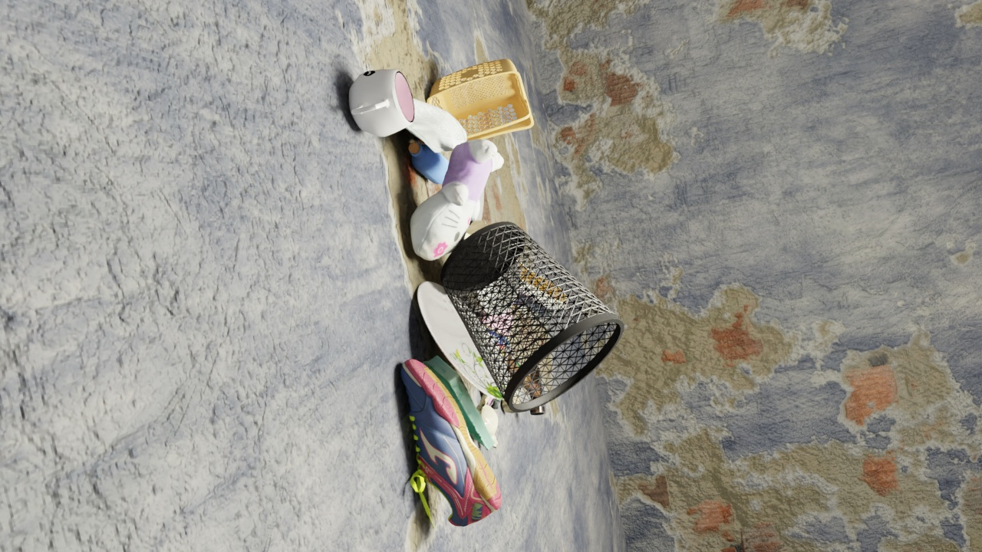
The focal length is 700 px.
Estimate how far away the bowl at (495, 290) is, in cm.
137.0
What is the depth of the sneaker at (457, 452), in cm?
97.4
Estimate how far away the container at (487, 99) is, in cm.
135.2
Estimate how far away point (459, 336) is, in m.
1.121
